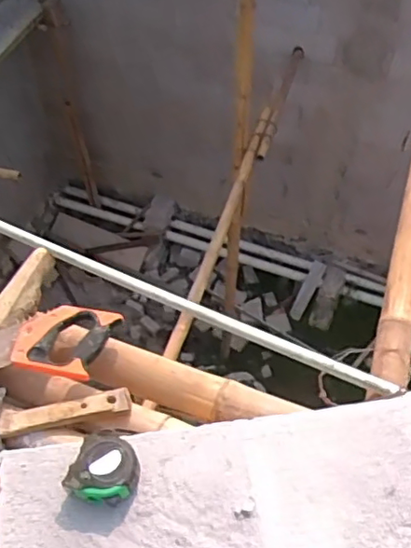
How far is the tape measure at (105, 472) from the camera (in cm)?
73.2
